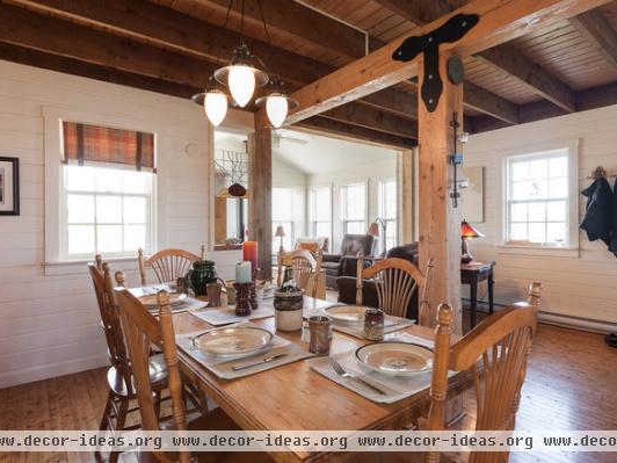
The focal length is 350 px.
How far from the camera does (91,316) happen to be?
3200 millimetres

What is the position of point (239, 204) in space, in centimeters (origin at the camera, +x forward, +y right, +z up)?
(925, -180, 70)

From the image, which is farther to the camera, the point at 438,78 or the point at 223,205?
the point at 223,205

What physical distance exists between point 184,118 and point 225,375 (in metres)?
3.26

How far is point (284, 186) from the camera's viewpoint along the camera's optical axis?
9.38 m

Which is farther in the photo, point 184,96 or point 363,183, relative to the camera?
point 363,183

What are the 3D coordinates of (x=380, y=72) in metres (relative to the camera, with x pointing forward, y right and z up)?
(2.60, 0.55, 1.19)

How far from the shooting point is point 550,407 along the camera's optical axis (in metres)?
2.31

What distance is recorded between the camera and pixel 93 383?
9.35 ft

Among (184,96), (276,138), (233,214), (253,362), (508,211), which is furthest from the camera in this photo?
(233,214)

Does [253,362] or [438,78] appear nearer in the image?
[253,362]

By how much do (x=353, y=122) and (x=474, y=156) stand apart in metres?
1.97

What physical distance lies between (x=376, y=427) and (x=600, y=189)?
4353 millimetres

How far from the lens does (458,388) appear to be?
1.06m

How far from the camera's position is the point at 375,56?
2652 mm

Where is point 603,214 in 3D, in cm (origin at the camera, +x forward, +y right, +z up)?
(372, 326, 19)

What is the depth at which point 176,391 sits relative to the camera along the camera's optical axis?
94cm

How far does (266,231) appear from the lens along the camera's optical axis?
420 centimetres

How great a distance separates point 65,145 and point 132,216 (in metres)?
0.82

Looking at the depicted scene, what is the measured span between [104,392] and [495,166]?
512 cm

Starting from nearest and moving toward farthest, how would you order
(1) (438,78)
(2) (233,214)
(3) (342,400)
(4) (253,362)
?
(3) (342,400), (4) (253,362), (1) (438,78), (2) (233,214)

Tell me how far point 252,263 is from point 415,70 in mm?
1756

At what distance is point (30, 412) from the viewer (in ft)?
7.98
